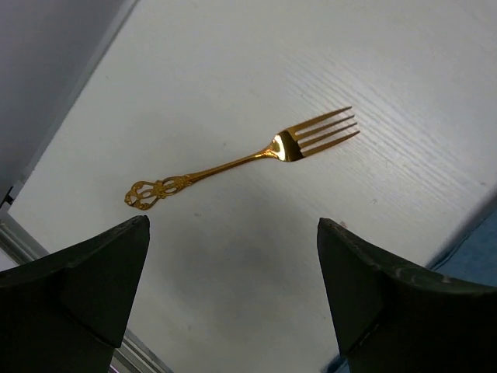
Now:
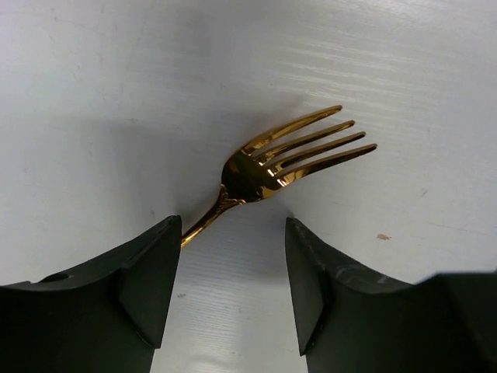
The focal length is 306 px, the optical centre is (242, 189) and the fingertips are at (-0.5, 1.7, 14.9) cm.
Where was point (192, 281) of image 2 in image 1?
[210, 205]
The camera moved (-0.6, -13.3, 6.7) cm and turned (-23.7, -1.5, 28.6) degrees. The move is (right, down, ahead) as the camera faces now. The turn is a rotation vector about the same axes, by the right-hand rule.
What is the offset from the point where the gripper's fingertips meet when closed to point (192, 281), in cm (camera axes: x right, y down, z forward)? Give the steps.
Match in image 1: (210, 205)
Lens distortion: small
Corrected for the turn = (210, 205) rotated by (23.7, 1.5, -28.6) degrees = (196, 92)
Disparity in y = 92 - 281 = -189 px
Pixels from centre = 92 - 189 = -97 px
Depth = (focal length × move down - pixels from centre × move ahead) / disparity = (306 × (-13.3) - (-97) × 6.7) / (-189) = (-4069.8 - (-649.9)) / (-189) = -3419.9 / (-189) = 18.1 cm
Right of the camera = (x - centre x) × depth / focal length = (192 - 242) × 18.1 / 306 = -3.0 cm
Down from the camera = (y - centre y) × depth / focal length = (281 - 189) × 18.1 / 306 = 5.4 cm
Offset = (right, down, depth) - fingertips = (-3.0, 5.4, 18.1) - (-0.5, 1.7, 14.9) = (-2.5, 3.7, 3.2) cm
Between the fingers? no
